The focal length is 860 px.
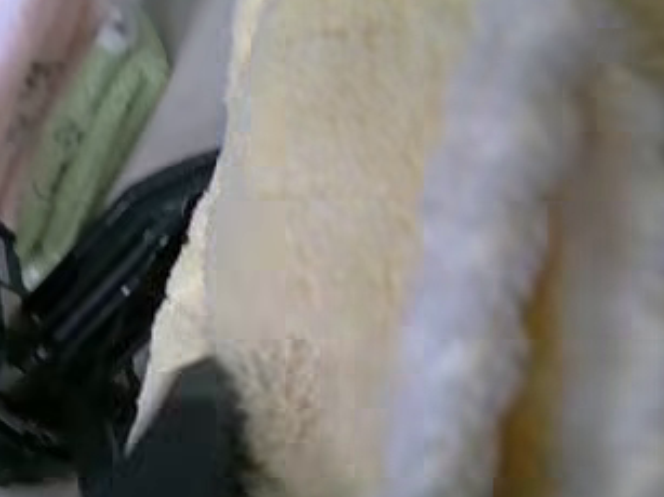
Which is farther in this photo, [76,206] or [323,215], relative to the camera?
[76,206]

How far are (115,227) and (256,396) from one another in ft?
0.57

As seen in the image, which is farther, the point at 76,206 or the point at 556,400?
the point at 76,206

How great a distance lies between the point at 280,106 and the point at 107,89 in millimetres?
342

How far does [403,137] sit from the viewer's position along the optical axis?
71mm

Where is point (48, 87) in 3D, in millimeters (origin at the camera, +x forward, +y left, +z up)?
(397, 133, 76)

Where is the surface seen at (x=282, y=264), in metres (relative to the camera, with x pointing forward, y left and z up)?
(0.075, 0.004, -0.001)

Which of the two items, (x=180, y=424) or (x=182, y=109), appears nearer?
(x=180, y=424)

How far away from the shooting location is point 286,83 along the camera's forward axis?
82 millimetres

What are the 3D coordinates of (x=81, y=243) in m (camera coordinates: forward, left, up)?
(0.242, 0.072, 0.002)

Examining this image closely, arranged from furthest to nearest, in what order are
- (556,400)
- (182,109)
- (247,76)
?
(182,109)
(247,76)
(556,400)

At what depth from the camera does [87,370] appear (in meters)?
0.24

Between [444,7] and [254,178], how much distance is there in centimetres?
2.3

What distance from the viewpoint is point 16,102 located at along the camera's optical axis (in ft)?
1.27

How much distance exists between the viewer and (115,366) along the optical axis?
0.24m

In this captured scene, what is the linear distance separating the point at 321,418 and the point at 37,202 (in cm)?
38.3

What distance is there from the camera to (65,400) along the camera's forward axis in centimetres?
23.7

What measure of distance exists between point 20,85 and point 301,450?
36.1 centimetres

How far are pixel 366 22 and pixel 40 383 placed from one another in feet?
0.60

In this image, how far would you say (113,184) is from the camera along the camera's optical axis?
428mm

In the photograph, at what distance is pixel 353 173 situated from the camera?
0.238 feet

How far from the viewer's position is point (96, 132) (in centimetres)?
40.9

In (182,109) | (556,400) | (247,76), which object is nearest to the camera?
(556,400)
